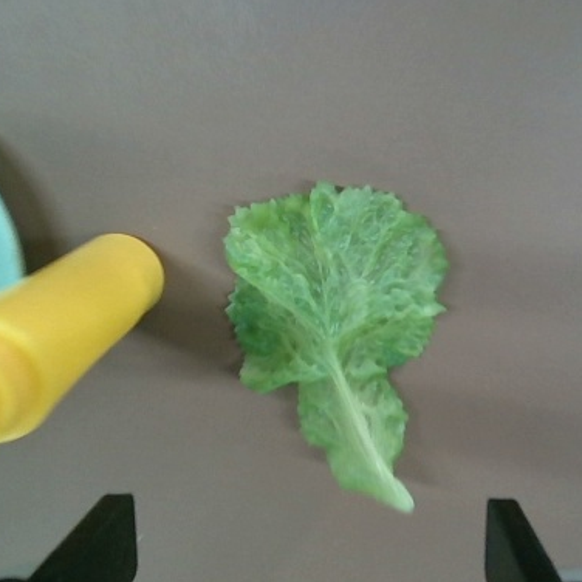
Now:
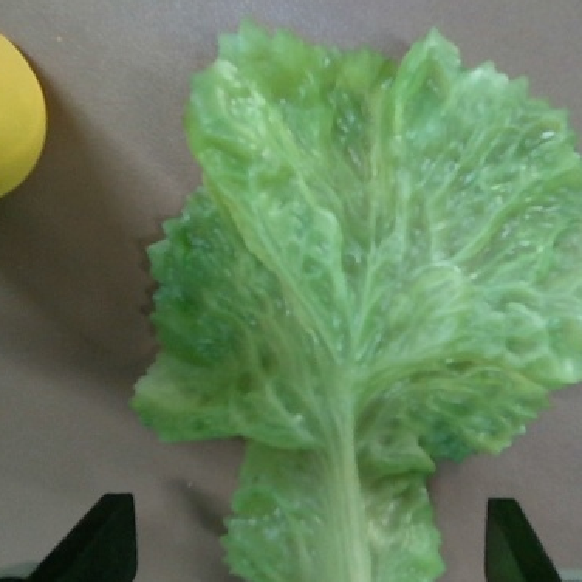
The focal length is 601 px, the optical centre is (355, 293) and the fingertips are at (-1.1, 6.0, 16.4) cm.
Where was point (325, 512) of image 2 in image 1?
[340, 405]
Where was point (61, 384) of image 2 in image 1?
[205, 382]
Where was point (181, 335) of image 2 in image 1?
[252, 344]
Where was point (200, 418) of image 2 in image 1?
[272, 379]
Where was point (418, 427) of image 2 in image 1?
[375, 355]
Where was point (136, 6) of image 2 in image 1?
[186, 204]
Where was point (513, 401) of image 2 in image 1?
[416, 329]
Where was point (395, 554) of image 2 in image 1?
[379, 416]
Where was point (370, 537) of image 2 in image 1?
[364, 411]
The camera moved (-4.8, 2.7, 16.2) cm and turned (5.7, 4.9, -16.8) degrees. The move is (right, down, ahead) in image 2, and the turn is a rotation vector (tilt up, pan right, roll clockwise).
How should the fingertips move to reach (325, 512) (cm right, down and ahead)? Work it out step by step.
Same point in image 1: (340, 405)
Lens distortion: small
With the camera's turn undone = (340, 405) rotated by (-5.7, -4.9, 16.8) degrees = (246, 451)
Disparity in x = 246 − 325 = -79 px
Pixels from centre = 246 − 355 = -109 px
Depth = (focal length × move right − pixels from centre × move ahead) / disparity = (601 × (-4.8) − (-109) × 16.2) / (-79) = (-2884.8 − (-1765.8)) / (-79) = -1119 / (-79) = 14.2 cm
Right of the camera = (x − centre x) × depth / focal length = (325 − 355) × 14.2 / 601 = -0.7 cm
Down from the camera = (y − centre y) × depth / focal length = (512 − 293) × 14.2 / 601 = 5.2 cm
From the fingertips = (right, down, depth) − fingertips = (-0.7, 5.2, 14.2) − (-1.1, 6.0, 16.4) = (0.4, -0.8, -2.2) cm
Would the fingertips close on that exact spot? maybe
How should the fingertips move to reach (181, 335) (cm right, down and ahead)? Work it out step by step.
Same point in image 1: (252, 344)
Lens distortion: small
With the camera's turn undone = (252, 344) rotated by (-5.7, -4.9, 16.8) degrees = (178, 365)
Disparity in y = 365 − 335 = 30 px
Pixels from centre = 365 − 293 = 72 px
Depth = (focal length × move down − pixels from centre × move ahead) / disparity = (601 × 2.7 − 72 × 16.2) / 30 = (1622.7 − 1166.4) / 30 = 456.3 / 30 = 15.2 cm
Right of the camera = (x − centre x) × depth / focal length = (181 − 355) × 15.2 / 601 = -4.4 cm
Down from the camera = (y − centre y) × depth / focal length = (335 − 293) × 15.2 / 601 = 1.1 cm
From the fingertips = (right, down, depth) − fingertips = (-4.4, 1.1, 15.2) − (-1.1, 6.0, 16.4) = (-3.3, -4.9, -1.2) cm
Would the fingertips close on that exact spot? no
